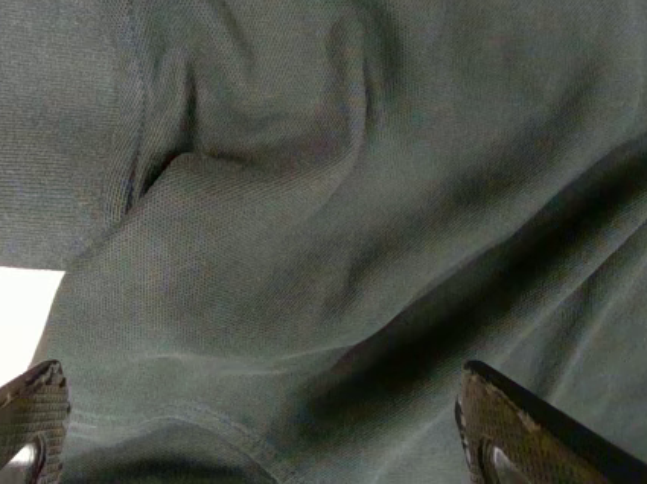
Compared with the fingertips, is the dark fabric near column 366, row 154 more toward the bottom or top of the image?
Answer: The dark fabric near column 366, row 154 is nearer the top of the image than the fingertips.
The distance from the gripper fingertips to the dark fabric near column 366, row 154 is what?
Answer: About 9.9 centimeters straight-line.
